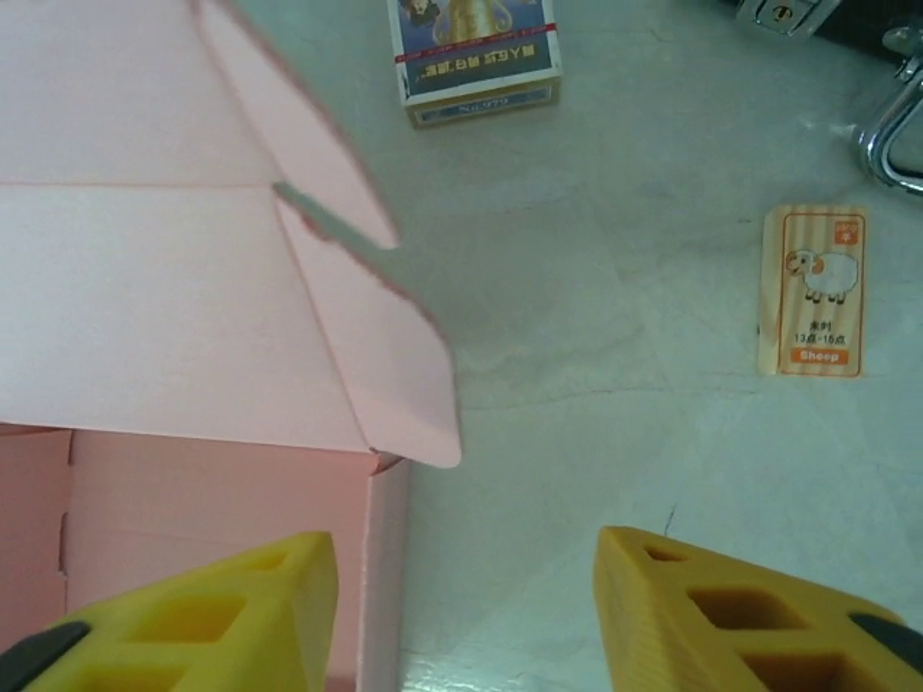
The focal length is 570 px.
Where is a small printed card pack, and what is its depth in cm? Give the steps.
Position in the image: (476, 59)
Edges: (394, 64), (557, 44)
Size in pixels = √((557 − 394)² + (64 − 44)²) = 164 px
Physical size ≈ 6.0 cm
Depth = focal length × physical size ÷ size in pixels = 570 × 6.0 ÷ 164 = 20.9 cm
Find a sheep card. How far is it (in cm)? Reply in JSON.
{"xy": [815, 293], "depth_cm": 19.3}
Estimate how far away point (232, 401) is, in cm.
16.9
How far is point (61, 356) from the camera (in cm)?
16.2
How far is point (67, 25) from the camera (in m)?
0.08
